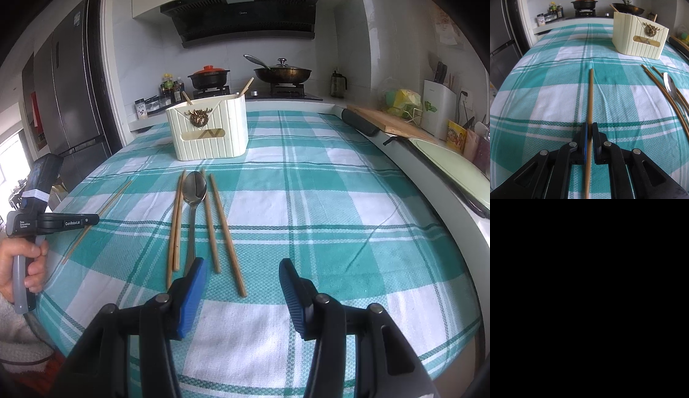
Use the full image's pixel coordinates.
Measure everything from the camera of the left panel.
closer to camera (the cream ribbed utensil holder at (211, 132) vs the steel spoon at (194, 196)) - The steel spoon
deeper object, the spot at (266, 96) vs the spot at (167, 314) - The spot at (266, 96)
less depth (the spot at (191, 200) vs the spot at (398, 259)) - The spot at (398, 259)
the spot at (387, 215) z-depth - 21 cm
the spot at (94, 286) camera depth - 16 cm
